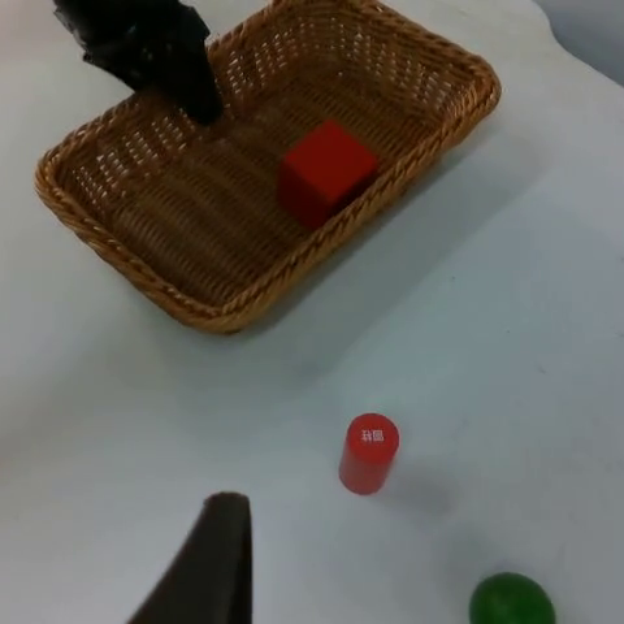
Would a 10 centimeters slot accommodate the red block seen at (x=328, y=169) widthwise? yes
